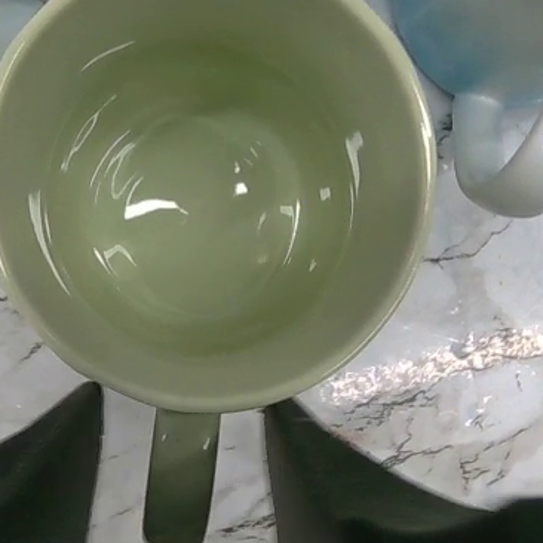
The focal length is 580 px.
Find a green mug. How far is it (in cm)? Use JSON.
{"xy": [205, 152], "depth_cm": 17.2}
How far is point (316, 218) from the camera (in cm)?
16.6
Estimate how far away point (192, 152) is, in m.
0.17
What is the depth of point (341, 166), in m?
0.14
